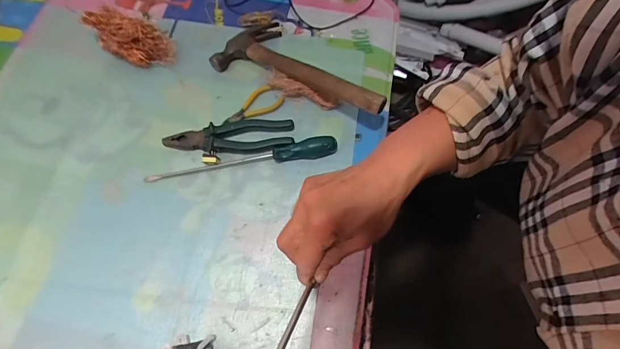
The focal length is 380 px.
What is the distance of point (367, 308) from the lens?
0.498 m

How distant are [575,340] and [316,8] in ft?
1.963

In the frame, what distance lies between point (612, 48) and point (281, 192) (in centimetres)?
40.1

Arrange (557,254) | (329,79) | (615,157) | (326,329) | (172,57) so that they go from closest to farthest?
(615,157) → (557,254) → (326,329) → (329,79) → (172,57)

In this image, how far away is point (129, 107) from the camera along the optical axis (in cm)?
57.8

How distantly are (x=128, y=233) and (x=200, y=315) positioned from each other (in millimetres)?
151

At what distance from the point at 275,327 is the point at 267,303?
0.102 feet

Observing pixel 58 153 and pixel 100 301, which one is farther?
pixel 58 153

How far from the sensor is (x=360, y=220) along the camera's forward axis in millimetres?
307

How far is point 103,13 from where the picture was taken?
0.578 m

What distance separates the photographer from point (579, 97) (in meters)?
0.259

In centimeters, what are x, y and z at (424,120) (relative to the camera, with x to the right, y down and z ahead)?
(10.5, -4.9, 34.5)

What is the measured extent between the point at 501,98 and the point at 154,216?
17.70 inches

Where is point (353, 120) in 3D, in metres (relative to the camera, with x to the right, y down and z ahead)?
(0.068, -0.085, 0.588)

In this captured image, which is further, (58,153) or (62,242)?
(58,153)

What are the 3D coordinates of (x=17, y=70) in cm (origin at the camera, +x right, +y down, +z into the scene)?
(-47.5, -16.8, 61.1)

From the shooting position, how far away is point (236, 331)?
481 mm

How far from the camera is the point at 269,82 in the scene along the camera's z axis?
60.2 centimetres

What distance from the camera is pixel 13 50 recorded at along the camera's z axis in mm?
624

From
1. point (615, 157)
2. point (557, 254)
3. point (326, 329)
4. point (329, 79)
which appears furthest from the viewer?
point (329, 79)

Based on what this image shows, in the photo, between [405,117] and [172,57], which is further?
[405,117]

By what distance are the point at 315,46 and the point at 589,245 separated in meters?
0.508

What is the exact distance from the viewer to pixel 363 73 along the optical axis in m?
0.635
